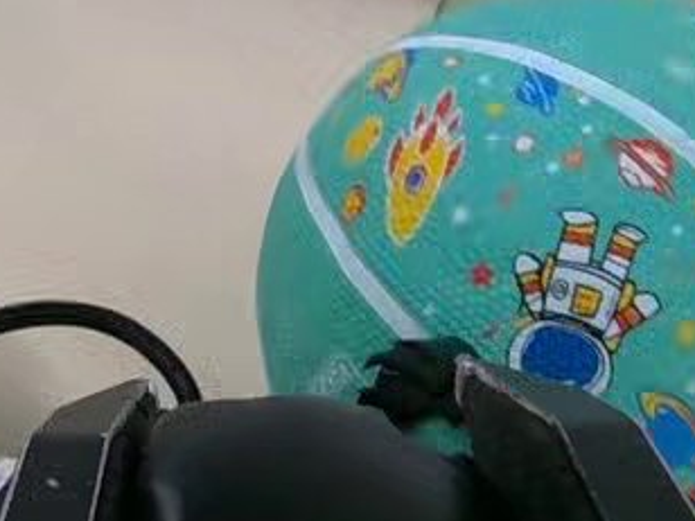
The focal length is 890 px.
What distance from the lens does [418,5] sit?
0.702 m

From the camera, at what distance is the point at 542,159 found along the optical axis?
0.655ft

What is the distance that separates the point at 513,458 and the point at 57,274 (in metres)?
0.318

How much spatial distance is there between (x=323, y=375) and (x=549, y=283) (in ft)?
0.198

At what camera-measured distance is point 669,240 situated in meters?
0.193

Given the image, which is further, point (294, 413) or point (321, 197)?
point (321, 197)

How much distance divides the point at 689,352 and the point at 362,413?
12.8cm

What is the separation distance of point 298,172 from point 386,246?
0.140 feet

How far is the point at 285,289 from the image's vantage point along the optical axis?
231mm

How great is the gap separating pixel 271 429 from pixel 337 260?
0.135 m

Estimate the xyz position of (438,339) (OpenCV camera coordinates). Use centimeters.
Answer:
(1.9, 1.7, 19.5)

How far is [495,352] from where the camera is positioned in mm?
194

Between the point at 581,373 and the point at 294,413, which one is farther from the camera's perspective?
the point at 581,373

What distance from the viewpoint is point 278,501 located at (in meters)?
0.070

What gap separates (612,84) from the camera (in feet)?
0.683

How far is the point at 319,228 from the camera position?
0.219 metres

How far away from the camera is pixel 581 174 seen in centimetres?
19.7

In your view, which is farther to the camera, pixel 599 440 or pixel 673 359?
pixel 673 359

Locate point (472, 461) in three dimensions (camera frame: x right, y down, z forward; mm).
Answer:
(12, 20, 88)

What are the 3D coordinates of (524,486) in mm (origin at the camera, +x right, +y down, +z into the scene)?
(15, 20, 78)

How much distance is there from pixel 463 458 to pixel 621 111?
0.136 metres
